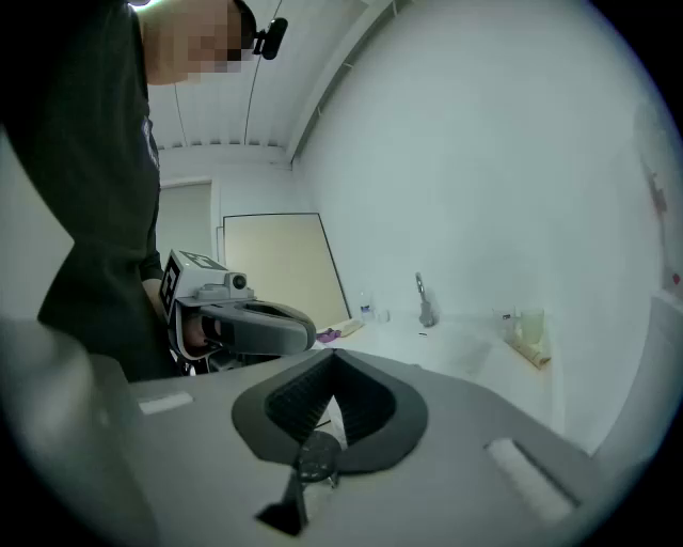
Which of these is closer to the viewer: the point at <419, 301> or the point at <320, 209>?
Answer:
point at <419, 301>
What depth would a depth sensor at the camera report for the point at <203, 177> (meters)?
Answer:
1.31
How far off is the point at <231, 202> from whoever took this picture (meters)?
Answer:
1.41
The point at <220, 207> and the point at <249, 271>: which is further from the camera?
Answer:
point at <220, 207>
What's the range from the camera to the point at <382, 127> (meters)?
Answer:
0.75
Between the point at <320, 209> and the point at <382, 127>, what's the distance (meters)?
Answer:
0.88
